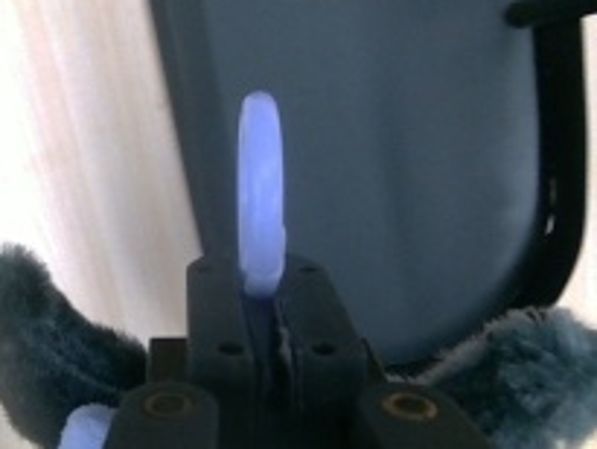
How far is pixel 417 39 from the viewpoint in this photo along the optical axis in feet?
0.908

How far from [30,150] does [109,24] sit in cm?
6.7

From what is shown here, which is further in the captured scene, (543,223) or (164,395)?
(543,223)

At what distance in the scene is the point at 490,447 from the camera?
66 mm

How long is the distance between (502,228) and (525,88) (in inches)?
2.33

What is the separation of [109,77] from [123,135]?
26mm

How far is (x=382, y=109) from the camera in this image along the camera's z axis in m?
0.283

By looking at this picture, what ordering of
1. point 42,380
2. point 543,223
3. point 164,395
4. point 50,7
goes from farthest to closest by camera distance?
1. point 543,223
2. point 50,7
3. point 42,380
4. point 164,395

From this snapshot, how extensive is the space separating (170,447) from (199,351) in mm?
20

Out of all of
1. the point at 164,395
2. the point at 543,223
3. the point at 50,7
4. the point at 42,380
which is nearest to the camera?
the point at 164,395

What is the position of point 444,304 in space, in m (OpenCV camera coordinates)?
(0.065, 0.037, 0.303)

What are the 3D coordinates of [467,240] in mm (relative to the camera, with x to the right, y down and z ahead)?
(73, 8, 297)

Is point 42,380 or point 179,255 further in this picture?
point 179,255

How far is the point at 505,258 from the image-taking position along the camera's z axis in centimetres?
29.9

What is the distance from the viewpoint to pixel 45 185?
285 mm

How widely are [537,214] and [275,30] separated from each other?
13.8 centimetres

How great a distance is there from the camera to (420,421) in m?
0.071

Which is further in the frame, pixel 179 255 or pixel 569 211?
pixel 179 255

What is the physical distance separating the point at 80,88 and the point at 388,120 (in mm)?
136

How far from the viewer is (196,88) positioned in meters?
0.276

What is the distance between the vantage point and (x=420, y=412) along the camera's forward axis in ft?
0.243

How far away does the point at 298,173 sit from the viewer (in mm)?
287

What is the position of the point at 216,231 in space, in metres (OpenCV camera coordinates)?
(-0.038, 0.003, 0.292)
